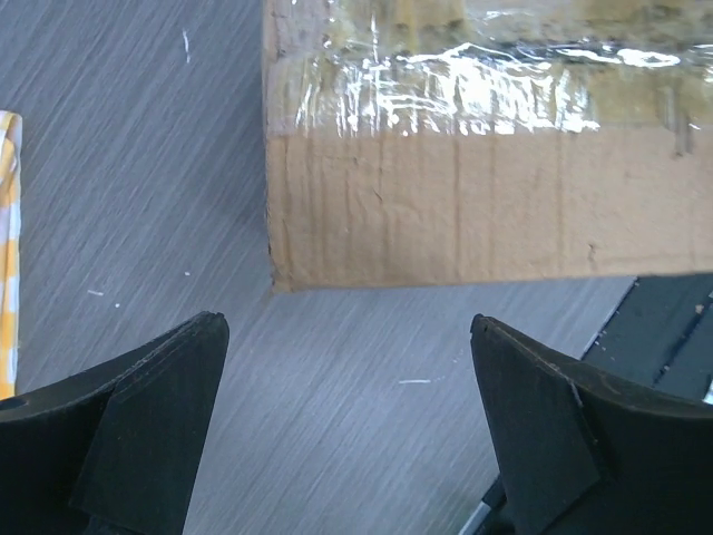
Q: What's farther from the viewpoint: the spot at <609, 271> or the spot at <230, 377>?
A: the spot at <230, 377>
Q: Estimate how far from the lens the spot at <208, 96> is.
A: 308 mm
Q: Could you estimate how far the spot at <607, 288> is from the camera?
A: 336 mm
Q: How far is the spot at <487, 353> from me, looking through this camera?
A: 134 mm
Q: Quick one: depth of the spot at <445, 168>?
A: 148 mm
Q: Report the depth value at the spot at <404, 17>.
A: 143 mm
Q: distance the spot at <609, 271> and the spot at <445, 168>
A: 68 mm
